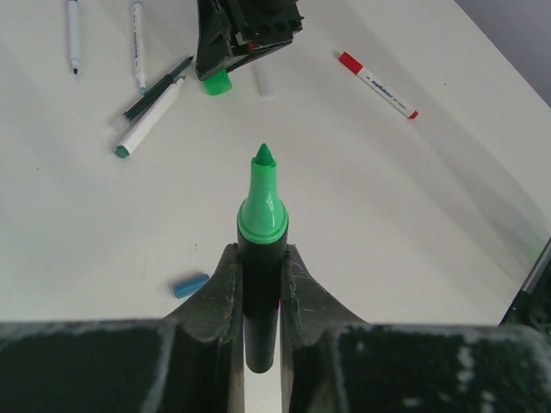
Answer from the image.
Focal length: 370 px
relative depth the point at (540, 52) wrt the point at (30, 153): 31.3 centimetres
est. distance the point at (526, 146) to the point at (540, 52): 19.8 centimetres
viewer distance to the point at (215, 233): 33.7 centimetres
